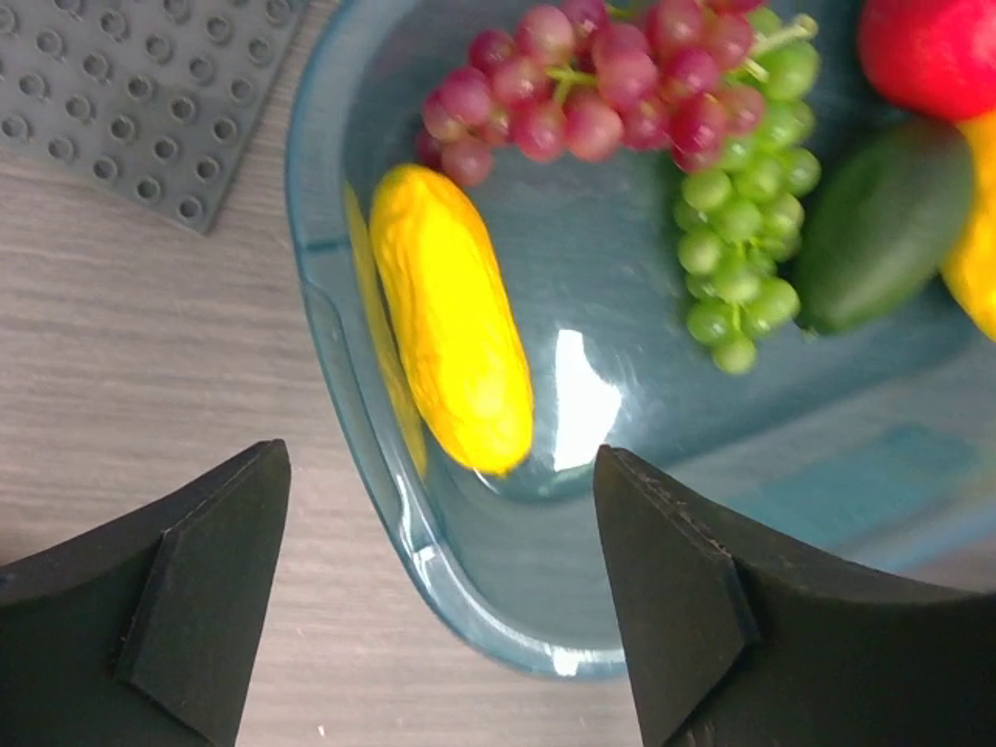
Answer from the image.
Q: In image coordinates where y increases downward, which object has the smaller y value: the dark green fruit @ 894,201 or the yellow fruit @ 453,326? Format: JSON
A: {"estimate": "the dark green fruit"}
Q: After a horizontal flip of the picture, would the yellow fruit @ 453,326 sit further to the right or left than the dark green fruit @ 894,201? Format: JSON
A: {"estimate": "right"}
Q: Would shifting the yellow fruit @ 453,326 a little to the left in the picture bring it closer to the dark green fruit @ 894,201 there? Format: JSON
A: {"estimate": "no"}
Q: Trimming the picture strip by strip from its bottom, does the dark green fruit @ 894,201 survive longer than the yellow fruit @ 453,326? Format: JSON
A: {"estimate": "yes"}
